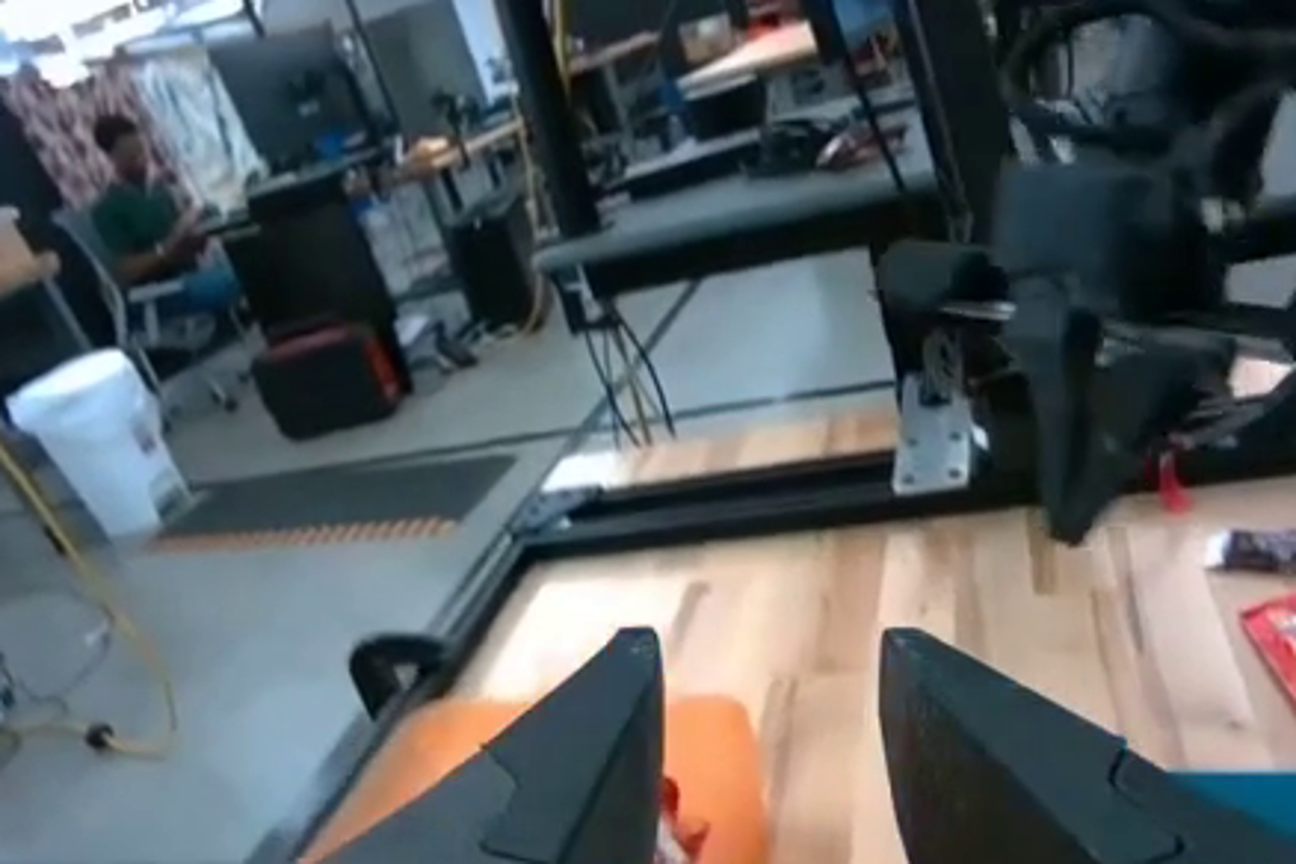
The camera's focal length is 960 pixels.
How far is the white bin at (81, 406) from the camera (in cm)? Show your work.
Physical size ≈ 63.1 cm
Edges: (55, 371), (167, 505)
Apparent size = √((167 - 55)² + (505 - 371)²) = 175 px
Depth = focal length × physical size / apparent size = 960 × 63.1 / 175 = 346.1 cm
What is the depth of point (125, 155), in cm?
474.7
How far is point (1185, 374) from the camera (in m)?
0.33
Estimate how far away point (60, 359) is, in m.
3.91
